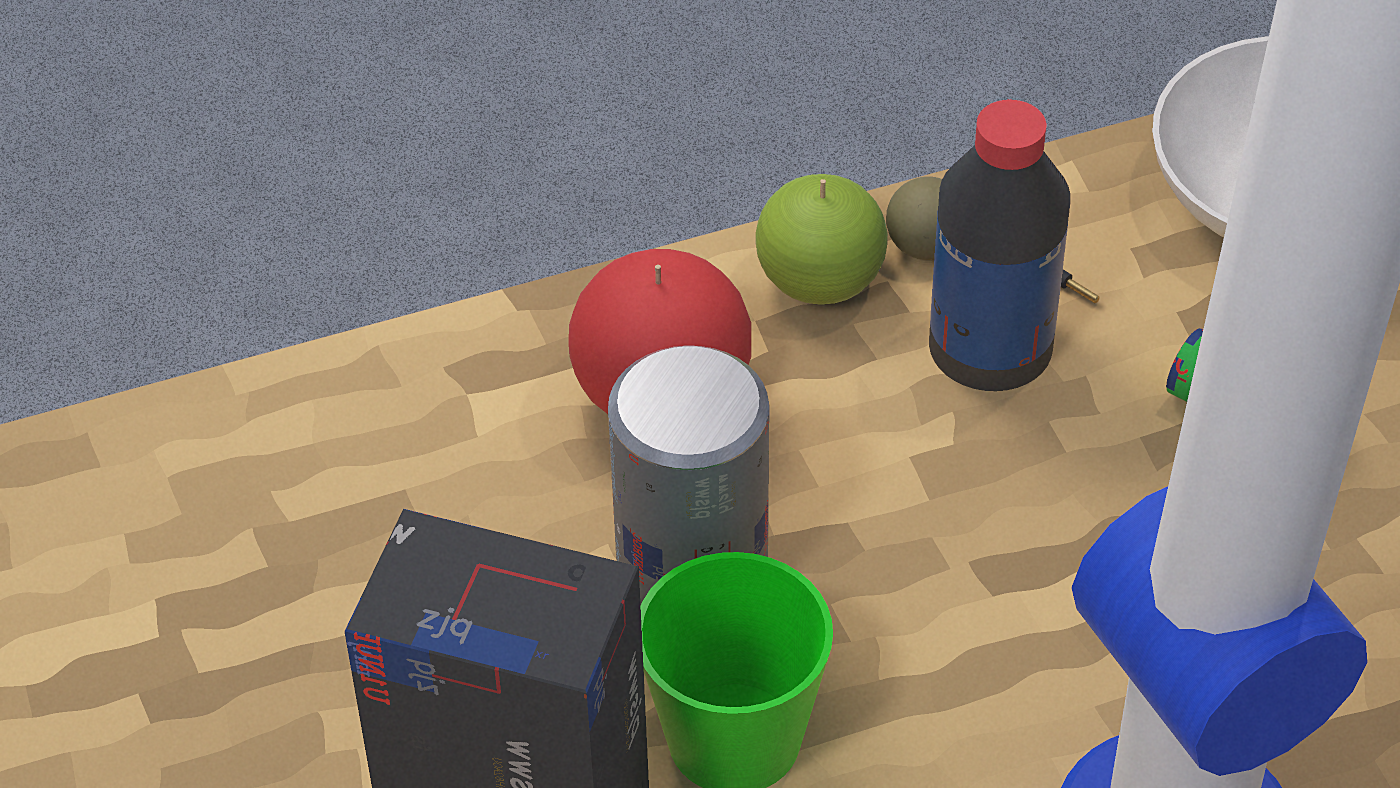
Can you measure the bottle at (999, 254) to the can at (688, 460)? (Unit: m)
about 0.20m
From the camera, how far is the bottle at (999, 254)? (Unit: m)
about 1.30m
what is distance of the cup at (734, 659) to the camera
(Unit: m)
about 1.25m
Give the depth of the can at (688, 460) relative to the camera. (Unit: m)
about 1.19m
